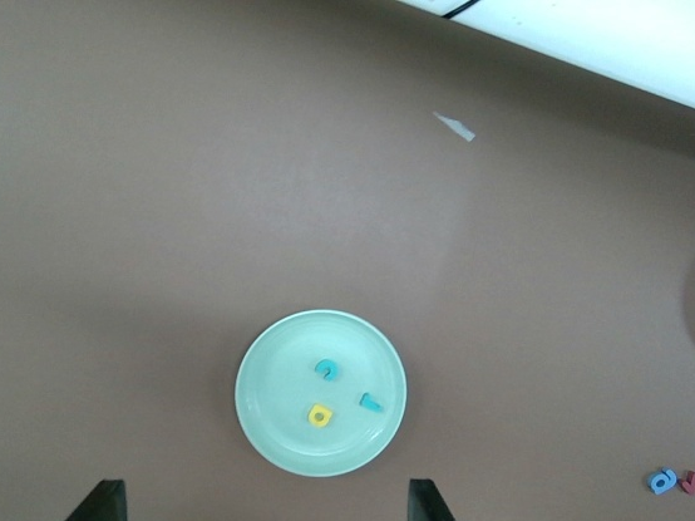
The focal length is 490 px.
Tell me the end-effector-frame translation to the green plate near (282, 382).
0.9 cm to the left, 6.3 cm down and 40.7 cm forward.

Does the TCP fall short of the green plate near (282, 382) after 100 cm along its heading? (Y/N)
N.

